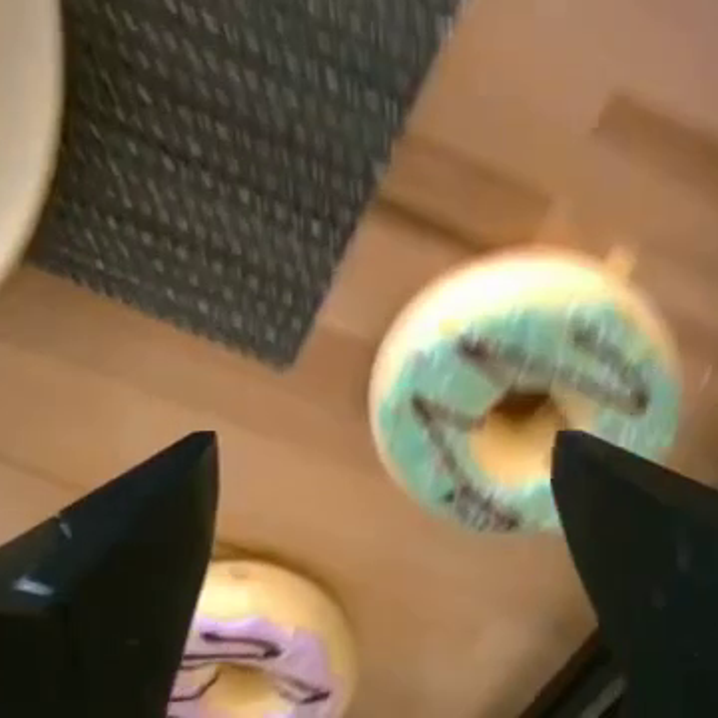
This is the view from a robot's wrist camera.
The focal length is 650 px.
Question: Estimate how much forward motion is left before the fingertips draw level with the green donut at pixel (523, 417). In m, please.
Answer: Estimated 0.073 meters.

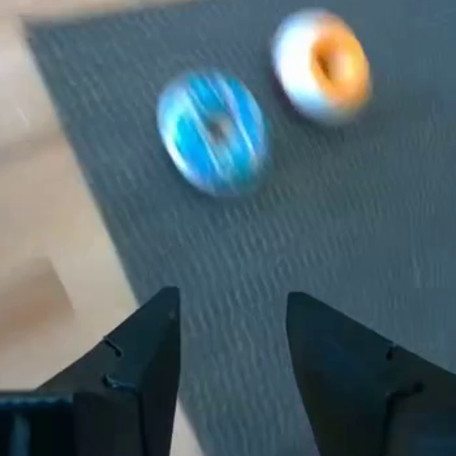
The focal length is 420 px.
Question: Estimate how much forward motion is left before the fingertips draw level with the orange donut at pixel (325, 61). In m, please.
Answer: Estimated 0.145 meters.

